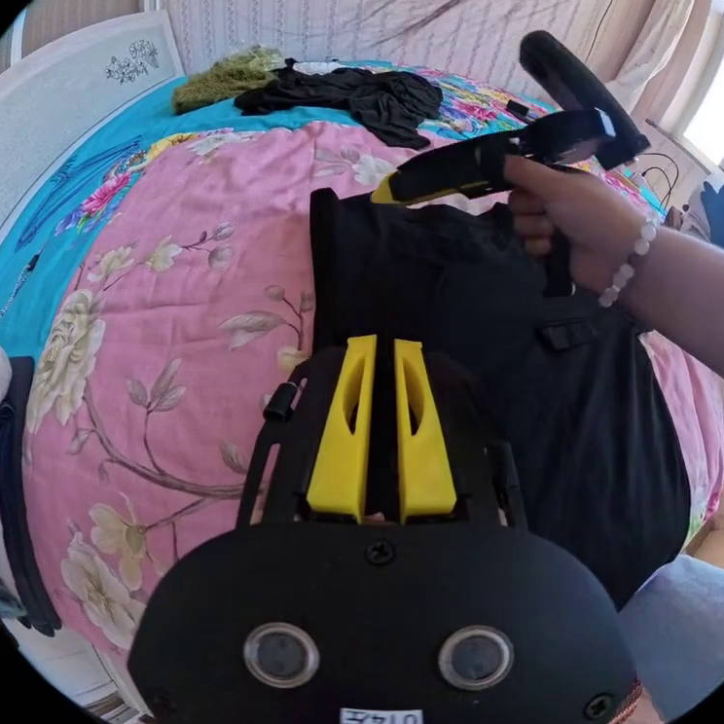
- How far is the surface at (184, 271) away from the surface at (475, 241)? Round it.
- 37 cm
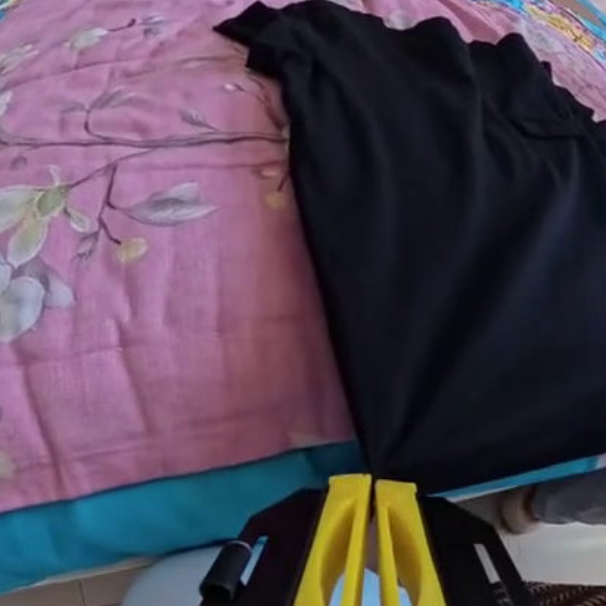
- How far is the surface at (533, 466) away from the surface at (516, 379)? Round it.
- 7 cm
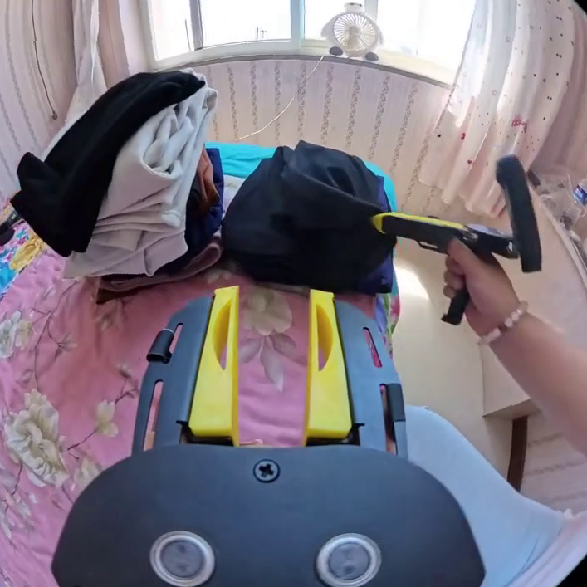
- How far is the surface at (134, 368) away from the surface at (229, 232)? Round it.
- 27 cm
